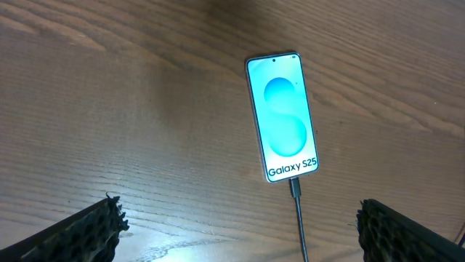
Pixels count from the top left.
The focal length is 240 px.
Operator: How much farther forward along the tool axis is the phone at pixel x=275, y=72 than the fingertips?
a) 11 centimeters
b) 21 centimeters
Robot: b
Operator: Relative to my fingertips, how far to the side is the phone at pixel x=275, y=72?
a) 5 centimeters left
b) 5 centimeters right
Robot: b
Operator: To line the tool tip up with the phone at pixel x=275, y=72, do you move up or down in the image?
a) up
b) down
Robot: a
